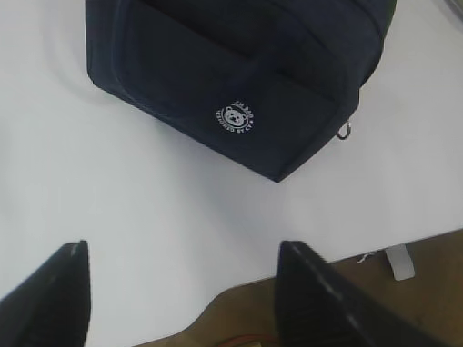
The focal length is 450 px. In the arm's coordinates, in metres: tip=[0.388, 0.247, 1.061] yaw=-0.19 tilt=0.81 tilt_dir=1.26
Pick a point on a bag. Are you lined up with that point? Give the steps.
Bag: at (237, 54)
Going straight down, the gripper lands at: (135, 340)
Offset right in the picture ~ 0.061 m
Offset up in the picture ~ 0.196 m
Picture right, in the arm's axes = (cos(yaw), sin(yaw)) = (cos(-0.19), sin(-0.19)) = (0.982, -0.189)
Picture up, in the arm's axes = (-sin(yaw), cos(yaw)) = (0.189, 0.982)
Move = offset right * picture right + offset up * picture up = 0.061 * (0.982, -0.189) + 0.196 * (0.189, 0.982) = (0.097, 0.181) m
New position = tip + move = (0.388, 0.247) + (0.097, 0.181) = (0.485, 0.428) m
Distance to move = sqrt(0.097**2 + 0.181**2) = 0.205 m
Lined up (within 0.02 m)? 0.205 >= 0.02, so no
